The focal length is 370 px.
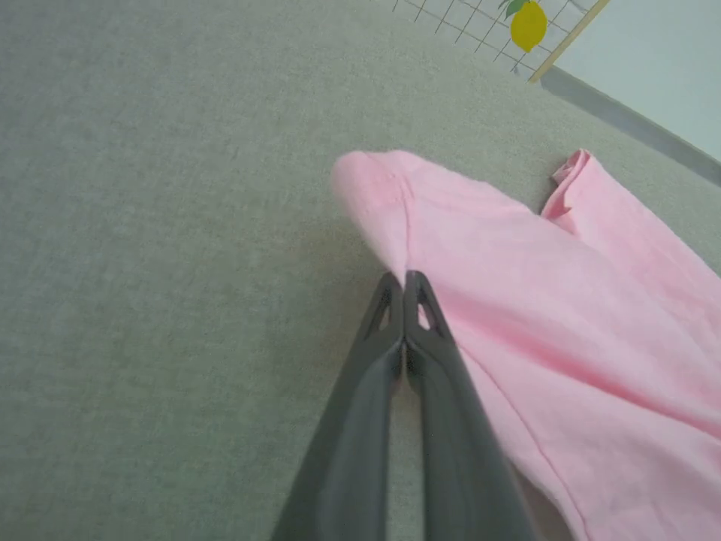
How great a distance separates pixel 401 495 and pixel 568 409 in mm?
89

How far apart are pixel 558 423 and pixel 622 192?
196 millimetres

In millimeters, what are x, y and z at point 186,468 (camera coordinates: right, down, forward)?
(-58, 66, 128)

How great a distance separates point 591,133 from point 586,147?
0.029 metres

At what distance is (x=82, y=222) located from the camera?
5.64 inches

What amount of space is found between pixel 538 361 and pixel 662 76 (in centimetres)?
117.4

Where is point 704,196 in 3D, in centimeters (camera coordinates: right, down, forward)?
(36.3, -7.8, 35.1)

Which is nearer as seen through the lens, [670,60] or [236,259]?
[236,259]

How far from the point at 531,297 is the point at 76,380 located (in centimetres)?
18.6

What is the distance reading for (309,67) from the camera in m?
0.213

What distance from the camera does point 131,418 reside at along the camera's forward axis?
0.419 feet

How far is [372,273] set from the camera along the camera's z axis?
6.84 inches

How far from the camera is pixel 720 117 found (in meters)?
0.970

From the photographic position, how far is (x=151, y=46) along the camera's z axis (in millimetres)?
183

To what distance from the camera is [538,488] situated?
0.506 ft

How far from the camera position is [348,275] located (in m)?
0.170

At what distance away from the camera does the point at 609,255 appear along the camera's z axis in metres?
0.235

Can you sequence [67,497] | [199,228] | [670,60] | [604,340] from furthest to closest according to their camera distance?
1. [670,60]
2. [604,340]
3. [199,228]
4. [67,497]

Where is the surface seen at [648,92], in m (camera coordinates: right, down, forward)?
(0.813, -0.504, 0.945)

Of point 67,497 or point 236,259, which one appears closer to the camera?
point 67,497

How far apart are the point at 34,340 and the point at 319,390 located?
0.318ft

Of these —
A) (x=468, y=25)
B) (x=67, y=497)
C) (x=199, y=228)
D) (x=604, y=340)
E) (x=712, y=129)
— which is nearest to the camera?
(x=67, y=497)

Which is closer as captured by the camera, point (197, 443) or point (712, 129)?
point (197, 443)
